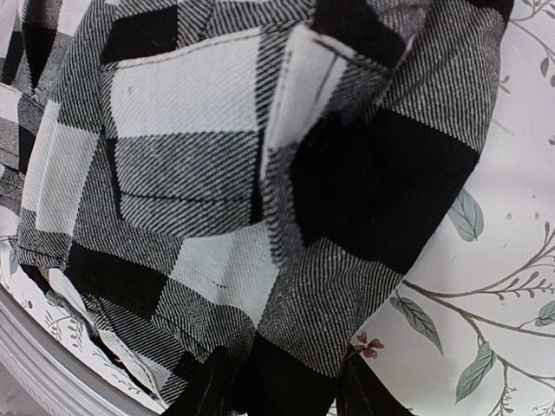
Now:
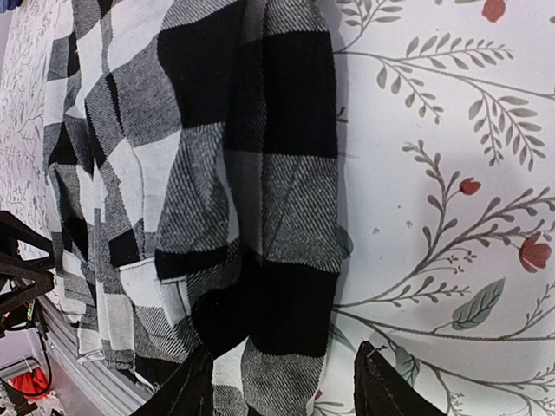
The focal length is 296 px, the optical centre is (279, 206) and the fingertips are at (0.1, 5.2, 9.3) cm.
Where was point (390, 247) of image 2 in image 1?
[515, 236]
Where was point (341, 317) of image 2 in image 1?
[441, 308]
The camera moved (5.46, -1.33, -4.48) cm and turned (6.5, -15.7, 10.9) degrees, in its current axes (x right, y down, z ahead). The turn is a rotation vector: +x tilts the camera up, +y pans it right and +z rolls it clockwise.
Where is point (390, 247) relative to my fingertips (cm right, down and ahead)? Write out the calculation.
Same point in image 1: (515, 236)
Lens distortion: too large to triangulate
Depth by eye ≈ 9.3 cm
Right of the camera ≈ 3.7 cm
Down from the camera ≈ 1.4 cm
From the fingertips = (right, down, depth) - fingertips = (3.7, 1.4, 9.3) - (0.1, 5.2, 9.3) = (3.6, -3.8, 0.0) cm
Is that point where the fingertips would close? no
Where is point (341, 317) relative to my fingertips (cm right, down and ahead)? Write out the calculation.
Same point in image 1: (441, 308)
Lens distortion: too large to triangulate
Depth by eye ≈ 10.5 cm
Right of the camera ≈ 2.3 cm
Down from the camera ≈ 4.2 cm
From the fingertips = (right, down, depth) - fingertips = (2.3, 4.2, 10.5) - (0.1, 5.2, 9.3) = (2.2, -1.0, 1.2) cm
Is that point where the fingertips would close? maybe
